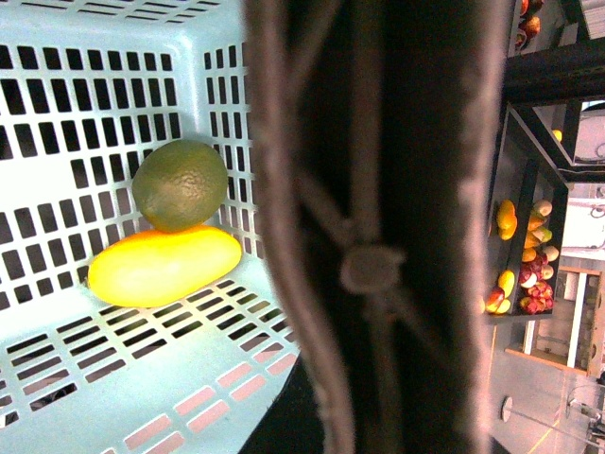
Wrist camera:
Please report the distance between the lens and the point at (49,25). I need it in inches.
approximately 9.4 in
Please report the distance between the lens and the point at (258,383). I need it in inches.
approximately 9.4 in
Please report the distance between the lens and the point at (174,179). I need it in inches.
approximately 10.7 in
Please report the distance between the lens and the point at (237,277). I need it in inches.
approximately 13.1 in
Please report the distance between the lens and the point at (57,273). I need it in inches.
approximately 11.3 in
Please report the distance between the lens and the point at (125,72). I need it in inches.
approximately 10.9 in
